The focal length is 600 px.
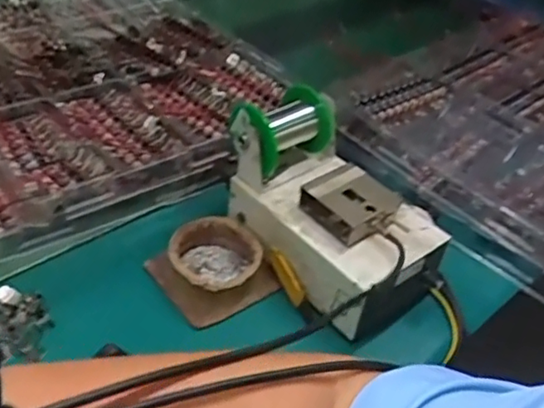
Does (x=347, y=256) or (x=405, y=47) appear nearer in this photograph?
(x=347, y=256)

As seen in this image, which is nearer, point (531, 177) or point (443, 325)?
point (443, 325)

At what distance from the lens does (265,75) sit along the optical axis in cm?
79.9

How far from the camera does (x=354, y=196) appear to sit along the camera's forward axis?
1.733 ft

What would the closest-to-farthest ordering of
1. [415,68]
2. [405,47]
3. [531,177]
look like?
[531,177], [415,68], [405,47]

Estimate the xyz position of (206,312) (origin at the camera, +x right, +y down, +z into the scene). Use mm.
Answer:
(-57, 95, 531)

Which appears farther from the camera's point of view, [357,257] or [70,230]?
[70,230]

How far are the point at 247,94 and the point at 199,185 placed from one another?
0.621ft

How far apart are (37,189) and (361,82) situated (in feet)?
1.273

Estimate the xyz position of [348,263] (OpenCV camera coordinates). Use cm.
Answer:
(6.3, 4.9, 49.8)

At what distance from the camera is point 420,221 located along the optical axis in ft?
1.804

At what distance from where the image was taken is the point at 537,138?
2.347ft

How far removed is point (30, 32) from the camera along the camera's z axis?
2.678ft

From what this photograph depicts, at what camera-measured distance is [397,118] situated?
0.692 metres

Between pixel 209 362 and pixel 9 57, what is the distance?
600 millimetres

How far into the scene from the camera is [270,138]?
0.526 metres

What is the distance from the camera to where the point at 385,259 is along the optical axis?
49.8 cm

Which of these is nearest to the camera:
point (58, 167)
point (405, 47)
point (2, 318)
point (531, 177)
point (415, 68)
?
point (2, 318)

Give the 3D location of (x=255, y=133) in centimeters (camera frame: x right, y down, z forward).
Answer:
(-1.4, -6.2, 53.3)

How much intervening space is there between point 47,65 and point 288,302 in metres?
0.438

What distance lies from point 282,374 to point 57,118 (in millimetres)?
479

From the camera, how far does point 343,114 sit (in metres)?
0.689

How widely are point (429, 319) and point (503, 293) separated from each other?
0.337ft
